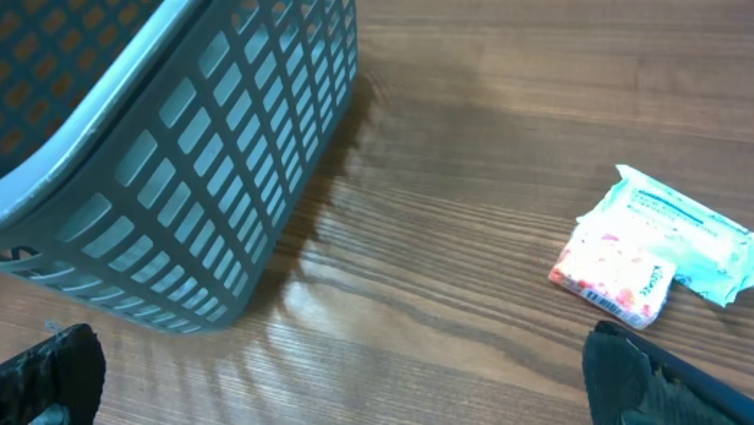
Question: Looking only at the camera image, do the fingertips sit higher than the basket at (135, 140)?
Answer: no

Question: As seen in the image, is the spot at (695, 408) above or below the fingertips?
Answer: below

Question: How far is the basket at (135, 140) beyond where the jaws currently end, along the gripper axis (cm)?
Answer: about 12.7 cm

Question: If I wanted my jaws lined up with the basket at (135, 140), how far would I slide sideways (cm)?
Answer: left 9.5 cm

